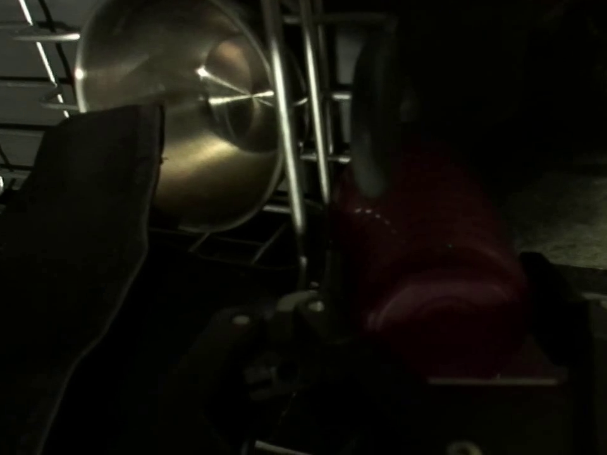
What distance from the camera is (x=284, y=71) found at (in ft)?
0.433

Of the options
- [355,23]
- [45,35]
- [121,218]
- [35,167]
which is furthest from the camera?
[45,35]

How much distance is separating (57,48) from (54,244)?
0.450 feet

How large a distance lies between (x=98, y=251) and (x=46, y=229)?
1.60 inches

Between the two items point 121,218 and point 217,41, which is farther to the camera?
point 217,41

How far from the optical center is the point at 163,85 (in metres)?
0.208

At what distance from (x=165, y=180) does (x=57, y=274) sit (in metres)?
0.054

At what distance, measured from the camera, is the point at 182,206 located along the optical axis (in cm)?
19.8

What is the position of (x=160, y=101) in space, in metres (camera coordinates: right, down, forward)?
(-0.061, -0.055, 0.207)

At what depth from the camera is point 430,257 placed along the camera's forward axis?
0.131 m

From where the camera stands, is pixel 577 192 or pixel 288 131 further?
pixel 577 192

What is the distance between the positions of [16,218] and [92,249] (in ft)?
0.228

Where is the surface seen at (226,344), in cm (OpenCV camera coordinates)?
(-1.7, 2.7, 10.7)

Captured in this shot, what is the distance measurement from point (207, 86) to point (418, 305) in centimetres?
14.4

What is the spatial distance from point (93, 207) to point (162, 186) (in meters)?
0.027

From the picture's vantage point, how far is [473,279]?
0.128m

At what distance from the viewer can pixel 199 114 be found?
0.218 metres

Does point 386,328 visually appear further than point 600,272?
No

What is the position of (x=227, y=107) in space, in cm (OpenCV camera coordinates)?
(-3.5, -5.6, 21.9)

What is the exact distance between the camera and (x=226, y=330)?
11.2 cm

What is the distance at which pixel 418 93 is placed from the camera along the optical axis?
0.211 meters

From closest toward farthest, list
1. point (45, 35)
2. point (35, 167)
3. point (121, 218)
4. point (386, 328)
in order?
point (386, 328) < point (121, 218) < point (35, 167) < point (45, 35)

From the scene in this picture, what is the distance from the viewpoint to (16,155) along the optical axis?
1.101 ft
